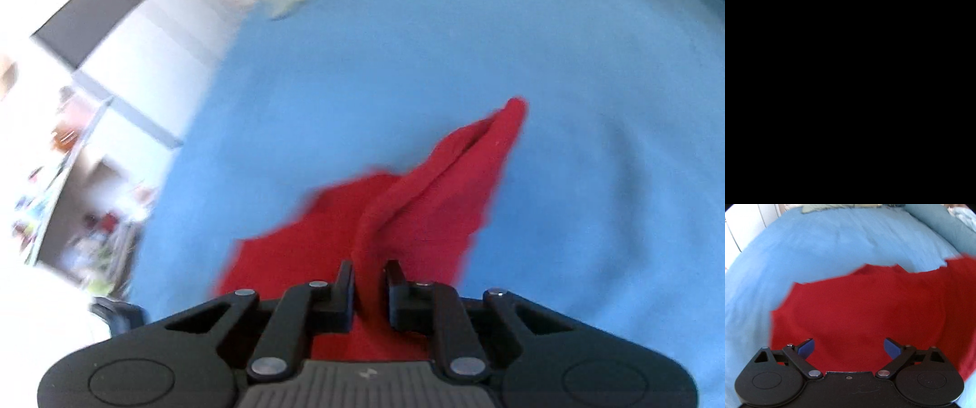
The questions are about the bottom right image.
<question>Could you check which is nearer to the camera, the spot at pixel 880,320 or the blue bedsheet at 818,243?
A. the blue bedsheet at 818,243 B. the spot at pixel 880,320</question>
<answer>B</answer>
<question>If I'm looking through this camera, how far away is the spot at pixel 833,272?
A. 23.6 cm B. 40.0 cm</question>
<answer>A</answer>
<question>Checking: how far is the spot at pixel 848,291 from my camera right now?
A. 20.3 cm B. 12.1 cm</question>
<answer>A</answer>
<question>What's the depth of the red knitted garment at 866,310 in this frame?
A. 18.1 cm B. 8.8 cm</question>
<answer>A</answer>
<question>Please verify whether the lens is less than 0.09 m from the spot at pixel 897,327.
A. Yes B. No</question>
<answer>B</answer>
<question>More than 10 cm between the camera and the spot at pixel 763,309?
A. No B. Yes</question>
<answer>B</answer>
